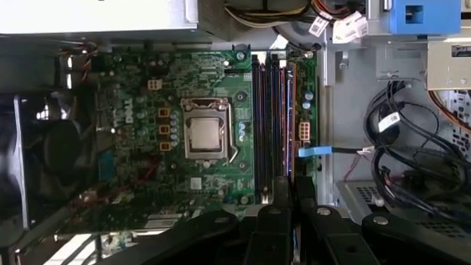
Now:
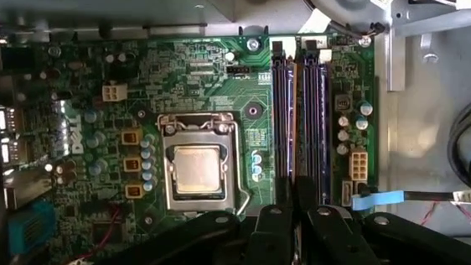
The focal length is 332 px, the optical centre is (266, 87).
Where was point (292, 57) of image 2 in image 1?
[263, 64]
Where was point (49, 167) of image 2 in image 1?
[113, 130]
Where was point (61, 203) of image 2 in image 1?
[118, 154]
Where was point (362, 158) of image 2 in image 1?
[306, 126]
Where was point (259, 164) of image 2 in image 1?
[243, 130]
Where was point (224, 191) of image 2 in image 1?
[221, 147]
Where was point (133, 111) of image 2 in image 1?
[165, 96]
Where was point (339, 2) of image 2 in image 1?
[294, 29]
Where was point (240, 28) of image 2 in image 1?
[233, 45]
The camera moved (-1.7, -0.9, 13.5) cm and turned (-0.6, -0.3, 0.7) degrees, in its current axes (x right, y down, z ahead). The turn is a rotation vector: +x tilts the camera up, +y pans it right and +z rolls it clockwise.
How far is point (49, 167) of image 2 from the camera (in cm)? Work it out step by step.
In image 1: (113, 130)
Lens distortion: small
Corrected for the turn = (113, 130) rotated by (0.6, 0.3, -0.7) degrees = (116, 128)
Shift in x = 116 - 49 = 67 px
Pixels from centre = 116 - 266 = -150 px
Depth = (focal length · move right - pixels from centre · move ahead) / shift = (332 · (-1.7) - (-150) · 13.5) / 67 = (-564.4 - (-2025)) / 67 = 1460.6 / 67 = 21.8 cm
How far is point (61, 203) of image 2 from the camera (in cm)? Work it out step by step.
In image 1: (118, 154)
Lens distortion: small
Corrected for the turn = (118, 154) rotated by (0.6, 0.3, -0.7) degrees = (121, 152)
Shift in x = 121 - 61 = 60 px
Pixels from centre = 121 - 266 = -145 px
Depth = (focal length · move right - pixels from centre · move ahead) / shift = (332 · (-1.7) - (-145) · 13.5) / 60 = (-564.4 - (-1957.5)) / 60 = 1393.1 / 60 = 23.2 cm
